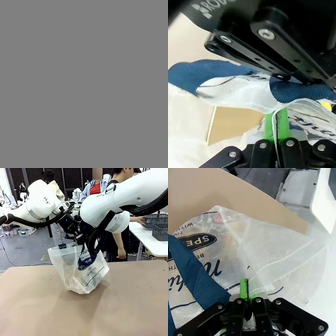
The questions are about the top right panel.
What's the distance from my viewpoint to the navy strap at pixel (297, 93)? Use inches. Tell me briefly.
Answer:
In this image, the depth of the navy strap at pixel (297, 93) is roughly 5.1 in.
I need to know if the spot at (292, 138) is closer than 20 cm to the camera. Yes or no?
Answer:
yes
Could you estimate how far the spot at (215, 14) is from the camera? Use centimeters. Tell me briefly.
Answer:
The spot at (215, 14) appears at a camera distance of 7.4 cm.
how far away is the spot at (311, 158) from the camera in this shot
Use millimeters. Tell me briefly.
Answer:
The spot at (311, 158) sits 95 mm from the camera.
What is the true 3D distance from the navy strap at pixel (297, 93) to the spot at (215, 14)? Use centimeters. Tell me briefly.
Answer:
From the navy strap at pixel (297, 93) to the spot at (215, 14) it is 8.0 cm.
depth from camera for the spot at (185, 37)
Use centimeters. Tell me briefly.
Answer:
Measured from the camera, the spot at (185, 37) is 51.2 cm away.
